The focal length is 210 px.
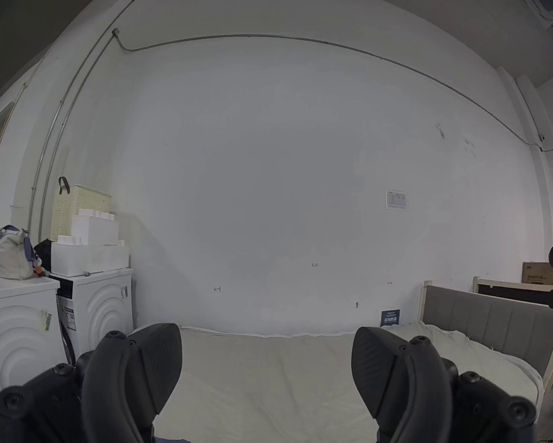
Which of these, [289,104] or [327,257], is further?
[289,104]

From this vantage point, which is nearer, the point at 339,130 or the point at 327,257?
the point at 327,257

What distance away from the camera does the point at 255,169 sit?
4.770 feet

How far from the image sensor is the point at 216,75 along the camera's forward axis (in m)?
1.56

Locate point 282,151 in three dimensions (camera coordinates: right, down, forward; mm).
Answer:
(42, -505, 1487)

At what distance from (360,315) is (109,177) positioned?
2225 millimetres

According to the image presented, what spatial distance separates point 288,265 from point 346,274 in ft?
1.37

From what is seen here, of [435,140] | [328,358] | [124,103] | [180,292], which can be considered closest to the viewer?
[328,358]

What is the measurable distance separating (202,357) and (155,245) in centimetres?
86.6

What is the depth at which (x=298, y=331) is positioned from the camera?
4.321ft

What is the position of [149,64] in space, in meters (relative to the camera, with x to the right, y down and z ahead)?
(-1.282, -1.664, 1.553)

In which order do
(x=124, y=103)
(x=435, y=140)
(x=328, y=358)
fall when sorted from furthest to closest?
(x=435, y=140) > (x=124, y=103) > (x=328, y=358)

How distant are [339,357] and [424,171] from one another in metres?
1.65

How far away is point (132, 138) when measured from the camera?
4.685ft

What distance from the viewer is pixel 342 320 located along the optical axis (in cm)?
135.0

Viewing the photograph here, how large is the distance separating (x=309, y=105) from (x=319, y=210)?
876 millimetres

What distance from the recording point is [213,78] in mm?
1552

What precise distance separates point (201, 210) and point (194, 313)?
704mm

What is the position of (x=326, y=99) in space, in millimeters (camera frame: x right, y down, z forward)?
(420, -1029, 1588)

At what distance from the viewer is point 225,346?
0.96 metres

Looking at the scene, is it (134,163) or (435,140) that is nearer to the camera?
(134,163)

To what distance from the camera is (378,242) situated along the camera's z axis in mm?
1448

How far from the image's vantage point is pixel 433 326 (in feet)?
3.62
